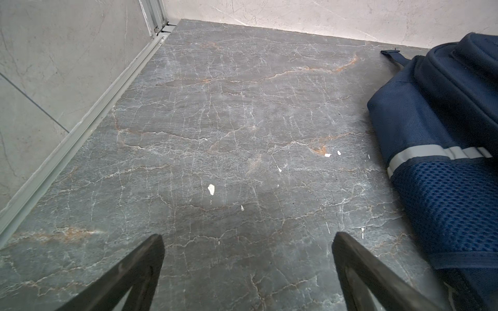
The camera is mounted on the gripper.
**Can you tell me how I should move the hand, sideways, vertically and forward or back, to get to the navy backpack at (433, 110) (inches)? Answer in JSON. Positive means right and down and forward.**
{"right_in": 7.0, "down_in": -1.8, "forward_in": 4.0}

